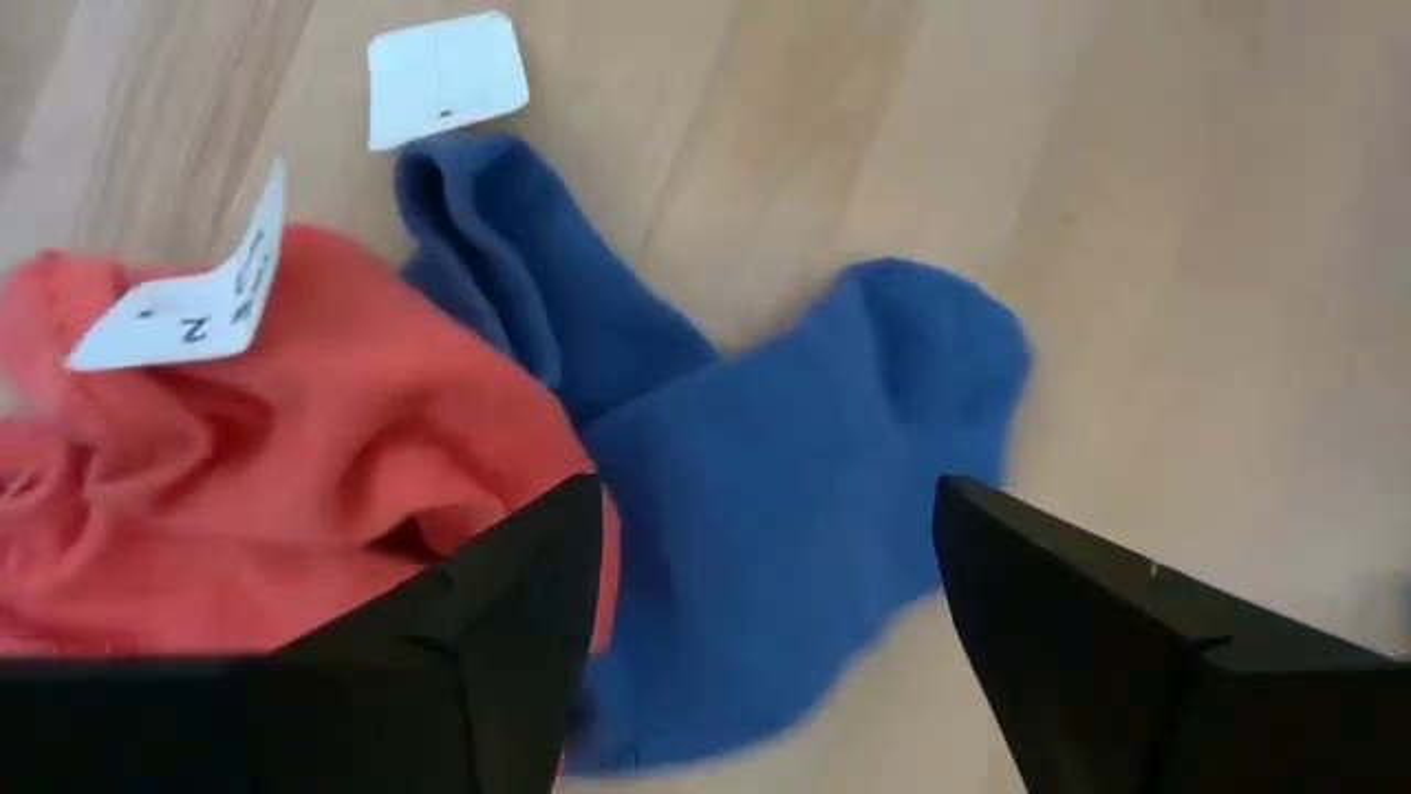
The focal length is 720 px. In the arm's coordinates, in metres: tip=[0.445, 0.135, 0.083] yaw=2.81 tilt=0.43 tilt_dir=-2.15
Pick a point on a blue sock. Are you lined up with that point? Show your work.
Blue sock: pixel (772, 508)
Going straight down, the gripper lands at: (719, 488)
Offset right in the image ≈ 0.013 m
Offset up in the image ≈ -0.005 m
Image right, in the arm's axes = (cos(yaw), sin(yaw)) = (cos(2.81), sin(2.81)) = (-0.946, 0.326)
Image up, in the arm's axes = (-sin(yaw), cos(yaw)) = (-0.326, -0.946)
Move = offset right × image right + offset up × image up = 0.013 × (-0.946, 0.326) + (-0.005) × (-0.326, -0.946) = (-0.011, 0.009) m
Goal = tip + move = (0.445, 0.135) + (-0.011, 0.009) = (0.434, 0.144) m
Length of the move = √((-0.011)² + 0.009²) = 0.014 m
Lined up (within 0.02 m)? 0.014 < 0.02, so yes
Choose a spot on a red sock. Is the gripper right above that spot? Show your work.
Red sock: pixel (245, 466)
Going straight down, the gripper lands at: (719, 488)
Offset right in the image ≈ -0.096 m
Offset up in the image ≈ 0.006 m
Image right, in the arm's axes = (cos(yaw), sin(yaw)) = (cos(2.81), sin(2.81)) = (-0.946, 0.326)
Image up, in the arm's axes = (-sin(yaw), cos(yaw)) = (-0.326, -0.946)
Move = offset right × image right + offset up × image up = -0.096 × (-0.946, 0.326) + 0.006 × (-0.326, -0.946) = (0.089, -0.037) m
Goal = tip + move = (0.445, 0.135) + (0.089, -0.037) = (0.534, 0.098) m
Length of the move = √(0.089² + (-0.037)²) = 0.096 m
Lined up (within 0.02 m)? 0.096 ≥ 0.02, so no
